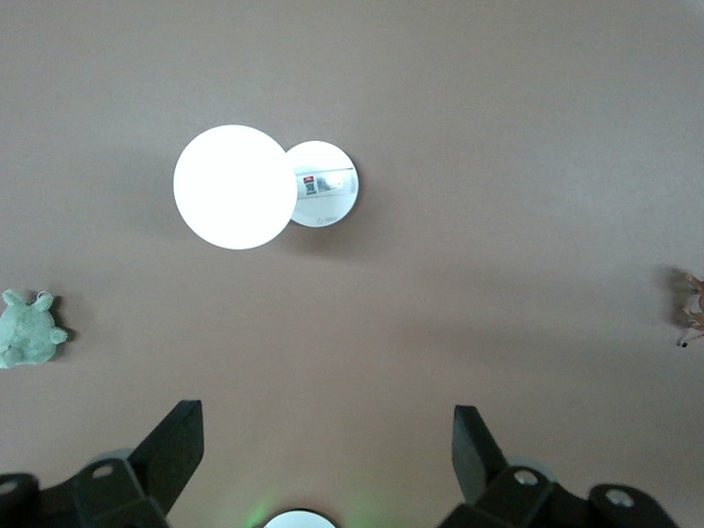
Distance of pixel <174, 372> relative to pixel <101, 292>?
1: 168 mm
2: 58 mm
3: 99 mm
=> 1
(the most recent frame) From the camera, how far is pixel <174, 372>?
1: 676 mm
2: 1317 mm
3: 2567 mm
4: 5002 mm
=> 1
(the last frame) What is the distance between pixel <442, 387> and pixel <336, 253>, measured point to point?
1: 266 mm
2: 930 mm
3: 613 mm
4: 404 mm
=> 1
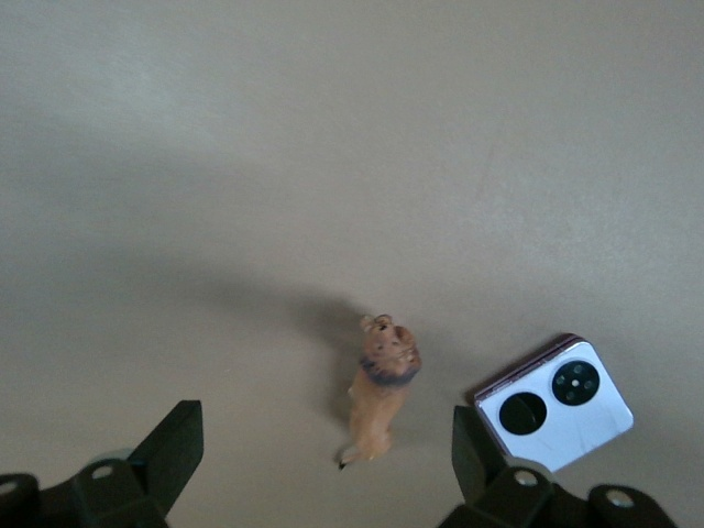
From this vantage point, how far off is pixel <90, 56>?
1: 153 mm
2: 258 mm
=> 2
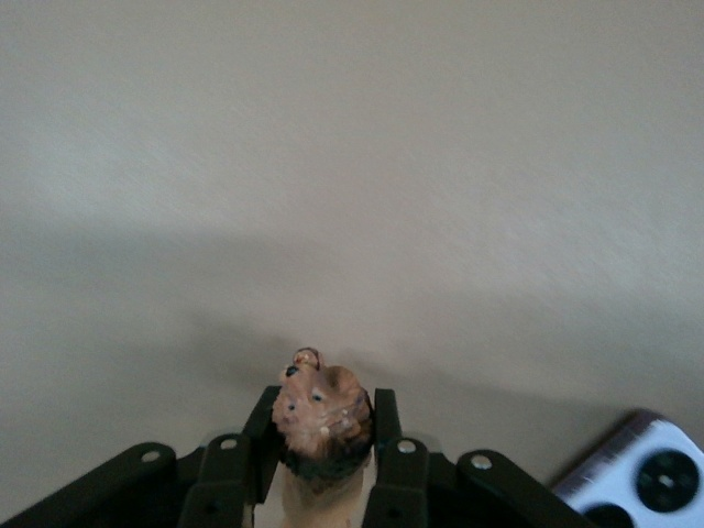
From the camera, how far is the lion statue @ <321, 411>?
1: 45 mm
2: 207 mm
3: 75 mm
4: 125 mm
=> 4
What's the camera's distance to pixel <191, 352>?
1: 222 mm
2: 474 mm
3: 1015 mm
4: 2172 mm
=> 1
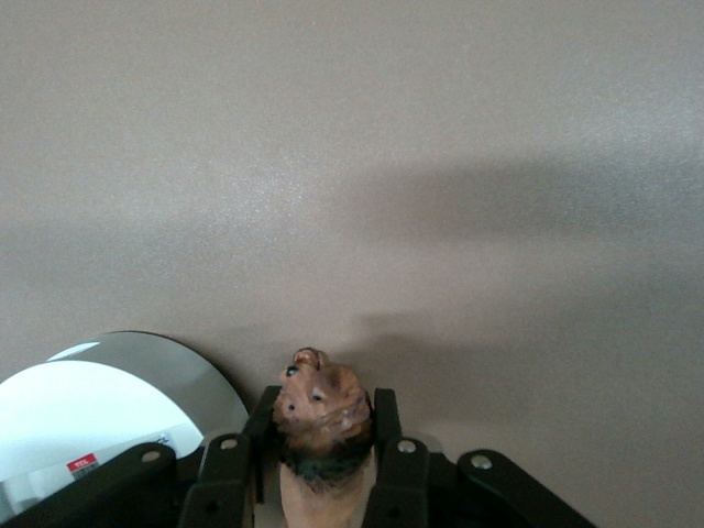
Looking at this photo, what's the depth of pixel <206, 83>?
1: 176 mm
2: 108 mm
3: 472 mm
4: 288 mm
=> 1
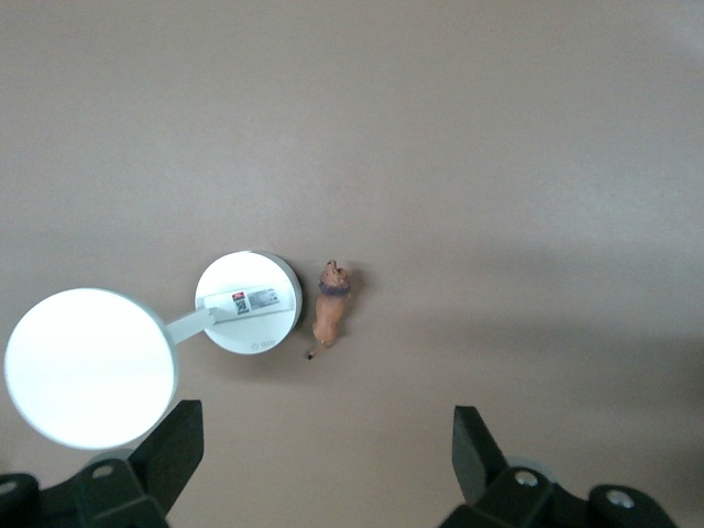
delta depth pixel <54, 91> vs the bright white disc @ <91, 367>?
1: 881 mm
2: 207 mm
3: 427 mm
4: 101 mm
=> 2
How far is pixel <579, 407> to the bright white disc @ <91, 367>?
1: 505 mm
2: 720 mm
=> 1
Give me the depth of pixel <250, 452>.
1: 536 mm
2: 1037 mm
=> 1
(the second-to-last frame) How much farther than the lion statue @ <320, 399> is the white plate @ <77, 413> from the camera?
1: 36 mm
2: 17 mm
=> 1
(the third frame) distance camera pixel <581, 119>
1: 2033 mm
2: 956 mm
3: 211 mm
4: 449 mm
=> 3
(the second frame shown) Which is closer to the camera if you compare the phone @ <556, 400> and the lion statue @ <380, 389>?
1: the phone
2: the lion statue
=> 2
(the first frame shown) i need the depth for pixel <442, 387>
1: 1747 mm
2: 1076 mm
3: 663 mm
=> 3
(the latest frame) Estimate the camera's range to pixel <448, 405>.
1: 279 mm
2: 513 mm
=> 2
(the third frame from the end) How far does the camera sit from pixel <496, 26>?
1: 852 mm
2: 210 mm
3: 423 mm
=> 2
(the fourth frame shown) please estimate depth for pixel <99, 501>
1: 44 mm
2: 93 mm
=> 2
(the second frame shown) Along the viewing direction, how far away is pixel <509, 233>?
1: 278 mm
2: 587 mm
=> 1
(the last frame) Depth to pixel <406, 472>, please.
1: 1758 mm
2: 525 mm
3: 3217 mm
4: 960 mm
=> 2
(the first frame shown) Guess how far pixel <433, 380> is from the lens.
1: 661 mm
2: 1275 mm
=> 1
